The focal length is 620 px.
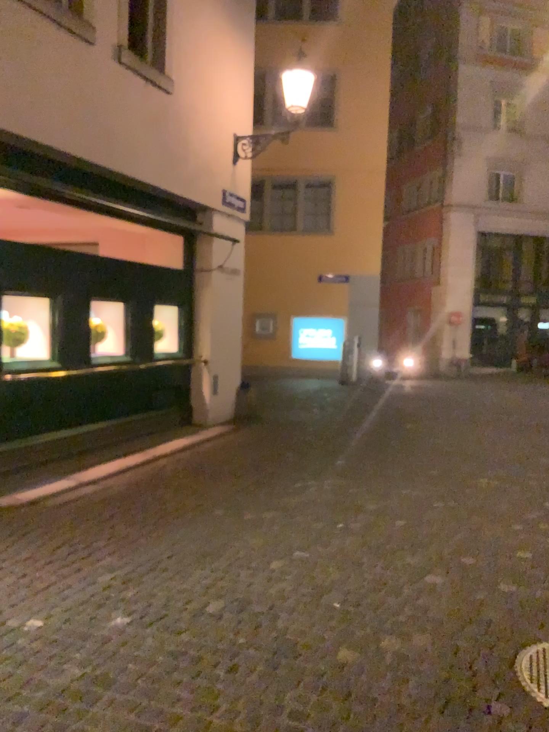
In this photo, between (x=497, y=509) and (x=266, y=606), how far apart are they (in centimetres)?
246

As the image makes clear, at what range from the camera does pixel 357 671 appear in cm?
269

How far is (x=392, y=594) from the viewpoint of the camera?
3.44m

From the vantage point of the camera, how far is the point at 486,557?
4000 millimetres

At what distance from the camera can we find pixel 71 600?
3.37 metres

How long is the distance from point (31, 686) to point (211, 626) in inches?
33.6

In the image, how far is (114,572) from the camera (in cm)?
376

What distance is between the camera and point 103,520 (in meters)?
4.70

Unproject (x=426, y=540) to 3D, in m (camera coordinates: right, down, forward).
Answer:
(1.06, 1.27, 4.28)

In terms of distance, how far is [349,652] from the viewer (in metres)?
2.84

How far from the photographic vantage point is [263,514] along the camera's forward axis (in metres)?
4.87

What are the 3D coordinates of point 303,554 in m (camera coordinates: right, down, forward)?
(0.19, 1.28, 4.02)

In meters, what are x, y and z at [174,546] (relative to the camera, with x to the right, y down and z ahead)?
(-0.67, 1.28, 4.20)

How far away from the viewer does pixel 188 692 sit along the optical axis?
2527 mm
